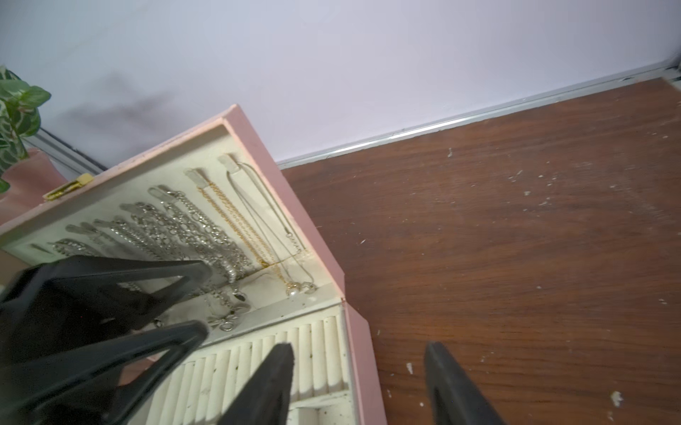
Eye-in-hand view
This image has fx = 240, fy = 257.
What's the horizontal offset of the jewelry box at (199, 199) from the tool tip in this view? 4.5 inches left
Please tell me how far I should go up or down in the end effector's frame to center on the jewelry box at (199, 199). 0.7 inches up
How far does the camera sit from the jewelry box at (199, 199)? Approximately 7.0 inches
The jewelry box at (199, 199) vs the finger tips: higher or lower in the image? Higher
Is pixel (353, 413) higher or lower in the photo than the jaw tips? Lower
